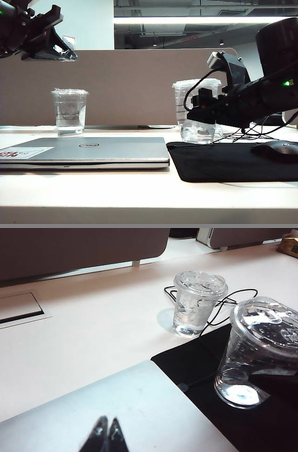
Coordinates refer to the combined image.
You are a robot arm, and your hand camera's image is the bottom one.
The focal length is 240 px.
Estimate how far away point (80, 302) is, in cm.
53.7
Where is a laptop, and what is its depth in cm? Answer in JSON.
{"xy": [133, 414], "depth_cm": 30.8}
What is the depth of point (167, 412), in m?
0.316
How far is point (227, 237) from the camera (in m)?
0.871
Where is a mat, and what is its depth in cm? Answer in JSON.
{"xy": [276, 430], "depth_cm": 32.8}
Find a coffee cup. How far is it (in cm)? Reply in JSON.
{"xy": [258, 345], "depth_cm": 24.8}
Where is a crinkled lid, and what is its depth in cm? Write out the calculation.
Position in the image: (200, 282)
Endpoints: (175, 277), (227, 289)
Size in pixels = √((227 - 175)² + (289 - 277)²) = 53 px
True size ≈ 9.4 cm
Distance = focal length × true size / size in pixels = 240 × 9.4 / 53 = 42.6 cm
